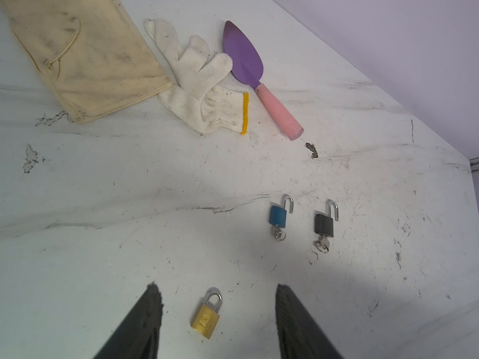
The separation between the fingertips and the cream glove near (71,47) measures 31.6 centimeters.
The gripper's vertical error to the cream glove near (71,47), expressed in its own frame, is 8.8 centimeters up.
